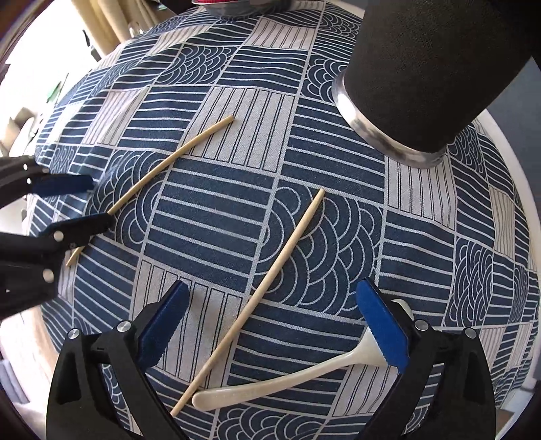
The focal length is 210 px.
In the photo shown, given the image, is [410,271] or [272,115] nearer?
[410,271]

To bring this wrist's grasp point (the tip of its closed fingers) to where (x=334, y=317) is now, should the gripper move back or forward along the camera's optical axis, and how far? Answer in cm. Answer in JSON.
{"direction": "back", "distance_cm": 2.1}

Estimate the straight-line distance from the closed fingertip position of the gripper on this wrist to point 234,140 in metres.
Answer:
0.097

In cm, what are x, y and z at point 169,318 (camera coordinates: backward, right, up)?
(-8.4, -4.8, -4.4)

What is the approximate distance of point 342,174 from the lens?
4.98 inches

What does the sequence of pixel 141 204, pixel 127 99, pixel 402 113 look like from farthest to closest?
pixel 127 99 → pixel 141 204 → pixel 402 113

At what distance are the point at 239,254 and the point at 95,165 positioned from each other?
16.0 centimetres

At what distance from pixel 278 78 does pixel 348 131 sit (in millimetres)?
76

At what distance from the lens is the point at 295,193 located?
12.4 cm

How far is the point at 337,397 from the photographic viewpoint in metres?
0.096

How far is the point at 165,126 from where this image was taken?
138 mm

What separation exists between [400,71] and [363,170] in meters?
0.072

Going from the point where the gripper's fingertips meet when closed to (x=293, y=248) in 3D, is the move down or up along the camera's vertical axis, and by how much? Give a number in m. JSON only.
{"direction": "up", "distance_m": 0.023}

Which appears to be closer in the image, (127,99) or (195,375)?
(195,375)

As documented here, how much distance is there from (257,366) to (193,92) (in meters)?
0.211

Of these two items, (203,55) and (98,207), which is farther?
(203,55)

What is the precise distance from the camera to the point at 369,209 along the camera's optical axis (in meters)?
0.121

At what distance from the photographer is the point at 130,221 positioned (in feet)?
0.403

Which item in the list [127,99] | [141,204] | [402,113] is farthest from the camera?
[127,99]

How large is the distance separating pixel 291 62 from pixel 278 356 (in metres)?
0.232

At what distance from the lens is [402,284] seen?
11.1 centimetres

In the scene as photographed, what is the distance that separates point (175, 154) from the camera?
13.1cm

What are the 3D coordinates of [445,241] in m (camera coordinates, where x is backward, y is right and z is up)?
(-0.115, 0.132, -0.012)

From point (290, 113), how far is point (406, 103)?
0.083 m

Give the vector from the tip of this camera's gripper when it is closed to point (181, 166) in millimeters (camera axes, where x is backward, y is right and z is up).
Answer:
(-1, -62, 77)

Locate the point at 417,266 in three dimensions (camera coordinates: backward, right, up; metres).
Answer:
(-0.112, 0.099, -0.028)

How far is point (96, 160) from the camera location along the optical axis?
5.33 inches
